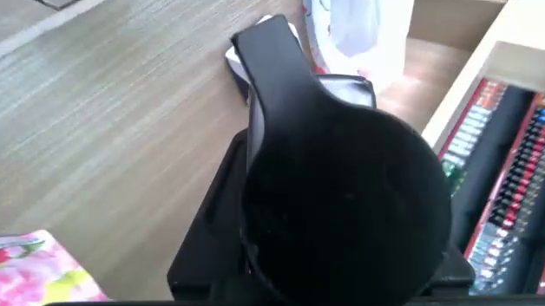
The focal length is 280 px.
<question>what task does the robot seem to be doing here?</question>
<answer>Can't tell for sure, as a big black round part blocks most of the view and no clear action shows.</answer>
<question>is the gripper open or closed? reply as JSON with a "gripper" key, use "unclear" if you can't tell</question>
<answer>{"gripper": "unclear"}</answer>
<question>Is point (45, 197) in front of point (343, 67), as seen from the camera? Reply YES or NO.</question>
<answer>YES</answer>
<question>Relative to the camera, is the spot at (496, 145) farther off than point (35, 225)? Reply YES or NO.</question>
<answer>YES</answer>
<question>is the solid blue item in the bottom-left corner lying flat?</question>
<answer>it's pink floral, not solid blue</answer>
